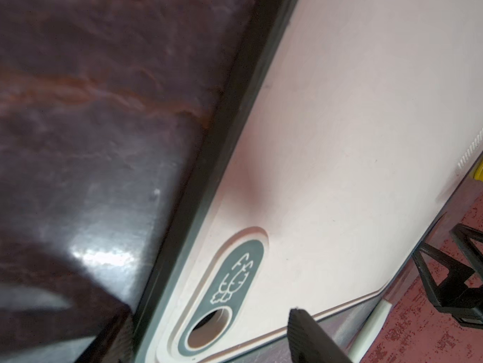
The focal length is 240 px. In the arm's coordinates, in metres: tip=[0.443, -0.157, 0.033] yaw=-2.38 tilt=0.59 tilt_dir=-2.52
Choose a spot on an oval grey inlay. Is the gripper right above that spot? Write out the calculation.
Oval grey inlay: at (221, 293)
Spot straight below the gripper: (196, 298)
Gap right in the picture ≈ 0.014 m
Gap up in the picture ≈ -0.007 m (as if seen from straight overhead; perspective puts the point's pixel above the landing spot)
Picture right, in the arm's axes = (cos(yaw), sin(yaw)) = (cos(-2.38), sin(-2.38)) = (-0.724, -0.690)
Picture up, in the arm's axes = (-sin(yaw), cos(yaw)) = (0.690, -0.724)
Move = gap right * picture right + gap up * picture up = 0.014 * (-0.724, -0.690) + (-0.007) * (0.690, -0.724) = (-0.015, -0.005) m
Goal = tip + move = (0.443, -0.157) + (-0.015, -0.005) = (0.428, -0.162) m
Distance to move = sqrt((-0.015)^2 + (-0.005)^2) = 0.016 m
Lined up (within 0.02 m)? 0.016 < 0.02, so yes
